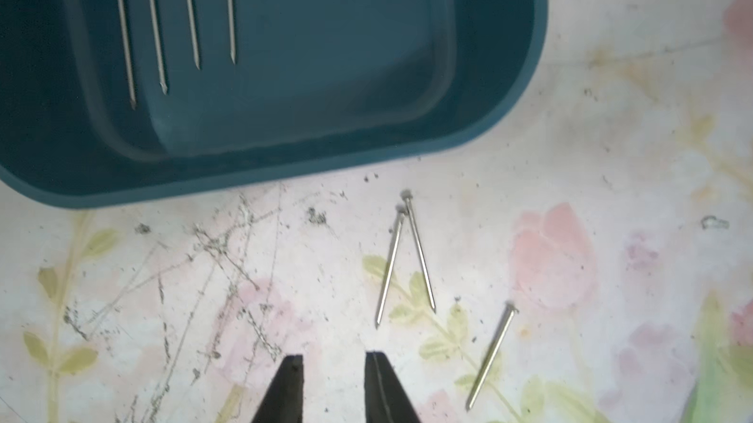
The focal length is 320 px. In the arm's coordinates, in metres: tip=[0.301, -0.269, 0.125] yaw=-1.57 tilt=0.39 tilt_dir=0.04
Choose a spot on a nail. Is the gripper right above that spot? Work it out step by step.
Nail: at (510, 312)
Where the gripper would land: (338, 262)
Gap right in the picture ≈ 0.111 m
Gap up in the picture ≈ -0.031 m
Picture right, in the arm's axes = (cos(yaw), sin(yaw)) = (cos(-1.57), sin(-1.57)) = (0.001, -1.000)
Picture up, in the arm's axes = (-sin(yaw), cos(yaw)) = (1.000, 0.001)
Move = gap right × picture right + gap up × picture up = 0.111 × (0.001, -1.000) + (-0.031) × (1.000, 0.001) = (-0.031, -0.111) m
Goal = tip + move = (0.301, -0.269) + (-0.031, -0.111) = (0.270, -0.380) m
Distance to move = √((-0.031)² + (-0.111)²) = 0.115 m
Lined up (within 0.02 m)? 0.115 ≥ 0.02, so no
